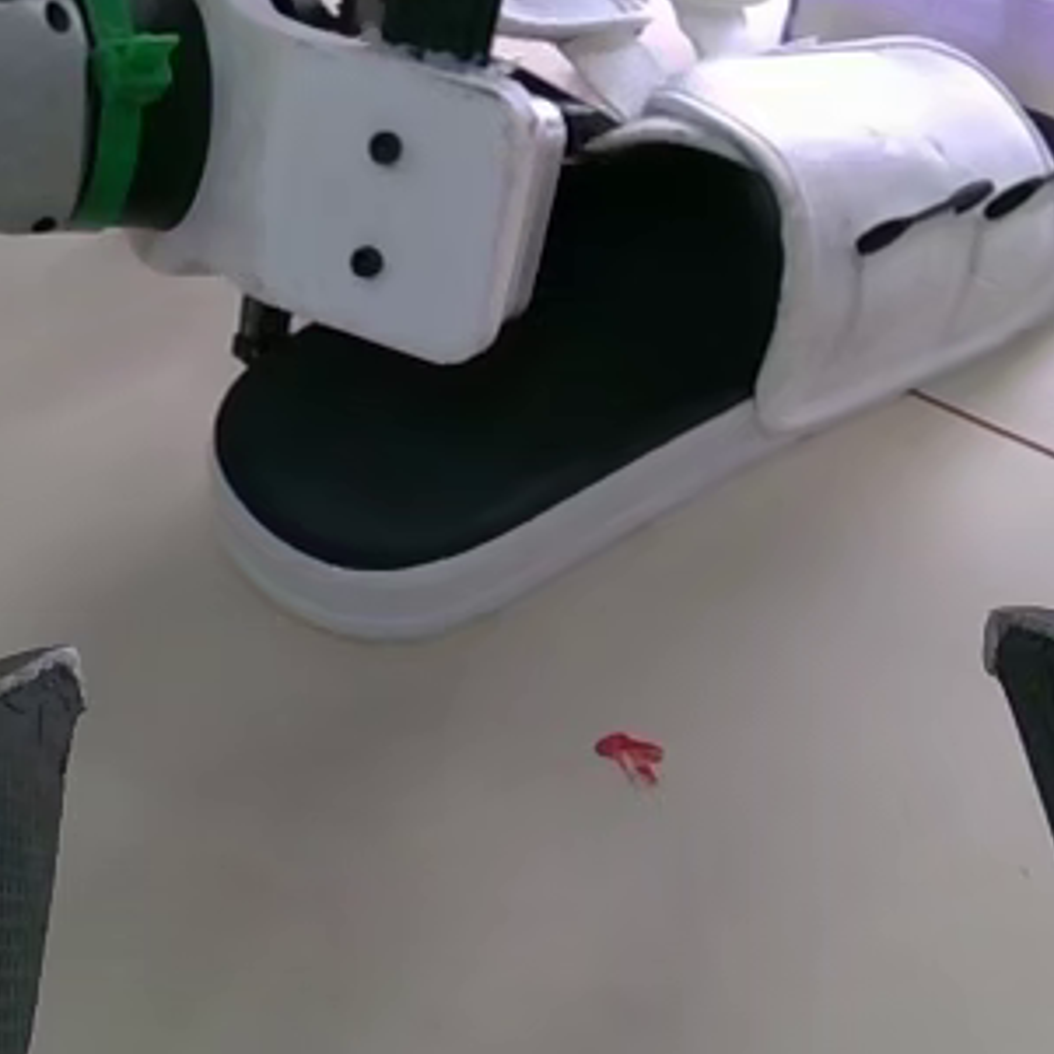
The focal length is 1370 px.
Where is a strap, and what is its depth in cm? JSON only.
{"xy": [131, 64], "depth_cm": 22.8}
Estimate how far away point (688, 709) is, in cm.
26.2
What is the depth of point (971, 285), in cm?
30.8
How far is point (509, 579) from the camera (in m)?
0.27
